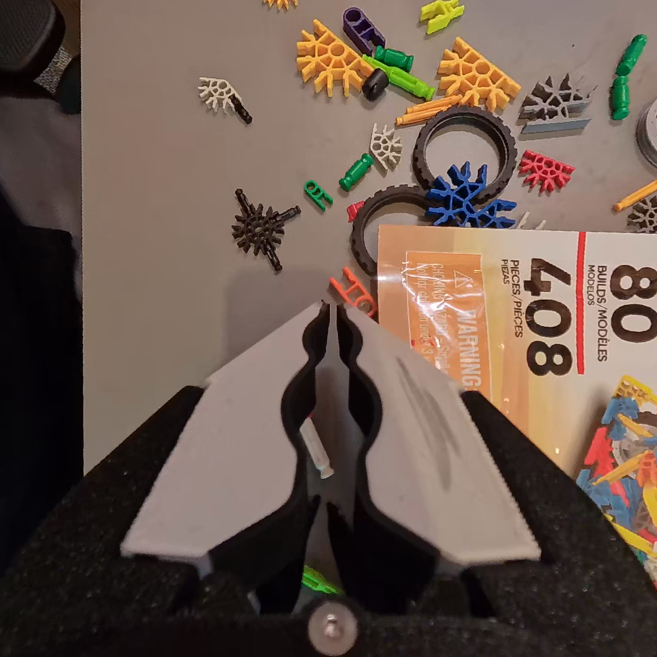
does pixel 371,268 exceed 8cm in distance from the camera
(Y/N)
Y

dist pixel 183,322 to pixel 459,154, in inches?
5.7in

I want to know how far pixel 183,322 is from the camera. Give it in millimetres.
190mm

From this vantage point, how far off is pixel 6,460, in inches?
8.8in

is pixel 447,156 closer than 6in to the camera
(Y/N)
N

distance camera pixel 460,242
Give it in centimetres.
17.7cm

